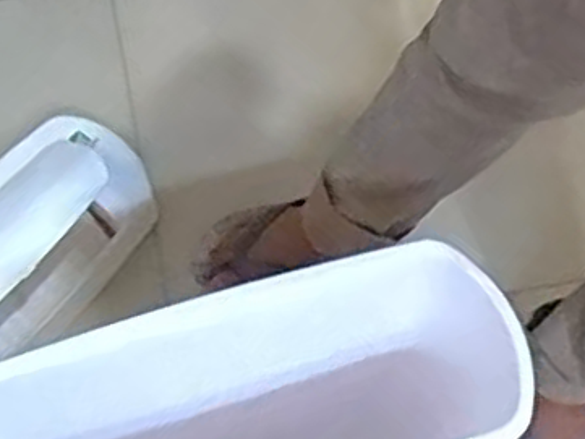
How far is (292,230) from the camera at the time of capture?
1.081 meters

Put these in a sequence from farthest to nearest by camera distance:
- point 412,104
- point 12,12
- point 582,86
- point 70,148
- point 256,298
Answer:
point 12,12, point 70,148, point 412,104, point 582,86, point 256,298

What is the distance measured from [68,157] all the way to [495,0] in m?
0.556

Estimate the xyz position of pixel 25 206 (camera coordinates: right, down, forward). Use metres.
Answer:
(-0.293, -0.014, 1.045)

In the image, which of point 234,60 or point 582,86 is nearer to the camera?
point 582,86

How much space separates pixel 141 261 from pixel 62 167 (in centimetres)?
14.7

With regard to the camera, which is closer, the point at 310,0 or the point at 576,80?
the point at 576,80

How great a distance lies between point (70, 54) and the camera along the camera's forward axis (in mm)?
1346

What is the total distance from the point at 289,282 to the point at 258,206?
0.483m

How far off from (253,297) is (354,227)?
15.23 inches

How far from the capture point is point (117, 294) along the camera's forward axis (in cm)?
112.3

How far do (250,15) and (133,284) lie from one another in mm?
466

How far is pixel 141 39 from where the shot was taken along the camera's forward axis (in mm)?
1345

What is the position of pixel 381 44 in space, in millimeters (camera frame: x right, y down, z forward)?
(128, -252, 1410)

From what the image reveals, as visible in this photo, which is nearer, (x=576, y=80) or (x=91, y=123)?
(x=576, y=80)

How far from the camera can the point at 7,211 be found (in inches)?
41.37

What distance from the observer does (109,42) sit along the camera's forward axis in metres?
1.374

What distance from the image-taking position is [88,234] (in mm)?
1099

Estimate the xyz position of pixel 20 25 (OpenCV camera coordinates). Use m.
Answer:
(-0.373, -0.267, 1.312)

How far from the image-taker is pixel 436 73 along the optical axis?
0.864 meters

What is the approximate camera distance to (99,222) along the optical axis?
1.103 metres

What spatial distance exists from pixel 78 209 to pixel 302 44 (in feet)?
1.627

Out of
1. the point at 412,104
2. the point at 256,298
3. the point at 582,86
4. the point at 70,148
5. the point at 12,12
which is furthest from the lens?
the point at 12,12
